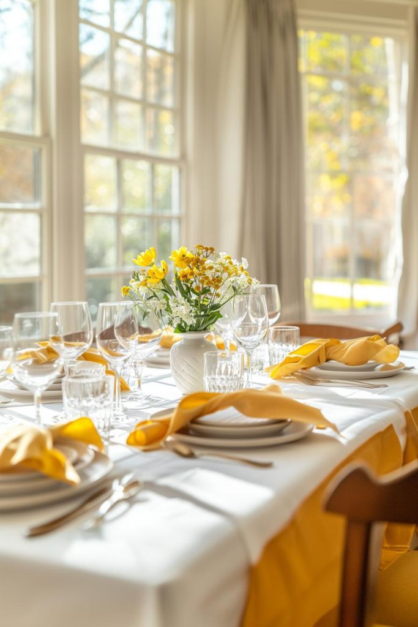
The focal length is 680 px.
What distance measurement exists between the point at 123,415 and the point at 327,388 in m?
0.54

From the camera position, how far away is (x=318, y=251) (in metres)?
4.79

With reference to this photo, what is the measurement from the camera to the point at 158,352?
217cm

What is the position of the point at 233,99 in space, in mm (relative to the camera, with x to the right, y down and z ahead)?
(151, -1316, 4207)

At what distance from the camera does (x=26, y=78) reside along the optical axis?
10.6 ft

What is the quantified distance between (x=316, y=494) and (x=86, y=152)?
2.79m

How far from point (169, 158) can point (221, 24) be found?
2.96 feet

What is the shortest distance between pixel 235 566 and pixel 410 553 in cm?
68

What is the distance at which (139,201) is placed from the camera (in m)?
3.89

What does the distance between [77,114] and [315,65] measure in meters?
1.93

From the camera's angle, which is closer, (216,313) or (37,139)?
(216,313)

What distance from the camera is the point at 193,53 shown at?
162 inches

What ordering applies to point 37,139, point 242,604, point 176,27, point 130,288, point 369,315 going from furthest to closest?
point 369,315
point 176,27
point 37,139
point 130,288
point 242,604

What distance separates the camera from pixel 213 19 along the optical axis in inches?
164

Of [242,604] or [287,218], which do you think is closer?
[242,604]

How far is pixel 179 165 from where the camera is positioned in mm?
4156

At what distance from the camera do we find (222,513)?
0.89 m

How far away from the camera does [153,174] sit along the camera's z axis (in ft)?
13.1

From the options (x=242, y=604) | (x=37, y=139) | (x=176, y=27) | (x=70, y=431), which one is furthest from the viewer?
(x=176, y=27)

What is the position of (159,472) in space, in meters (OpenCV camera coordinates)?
(-0.08, 0.24, 1.05)

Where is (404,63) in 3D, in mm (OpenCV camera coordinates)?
(1322, -1688, 4629)

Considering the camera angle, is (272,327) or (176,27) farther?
(176,27)

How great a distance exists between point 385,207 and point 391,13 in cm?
129
